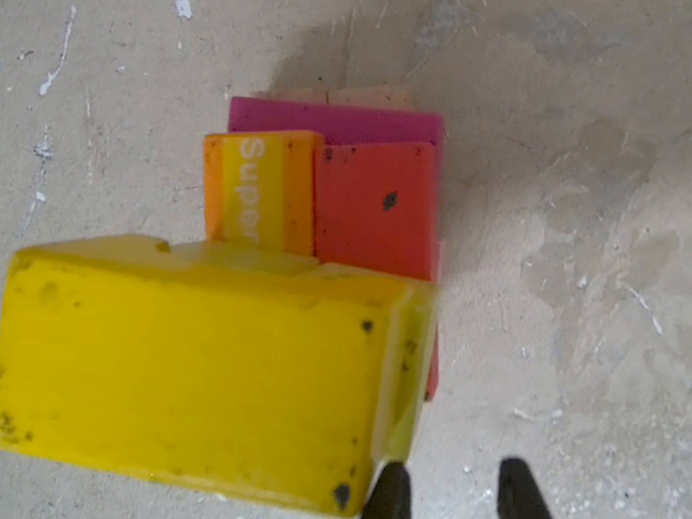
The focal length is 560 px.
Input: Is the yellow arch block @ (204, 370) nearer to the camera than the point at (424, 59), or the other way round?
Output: The yellow arch block @ (204, 370) is closer to the camera.
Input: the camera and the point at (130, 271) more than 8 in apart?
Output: No
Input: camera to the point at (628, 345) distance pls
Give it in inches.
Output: I'd estimate 6.7 in.
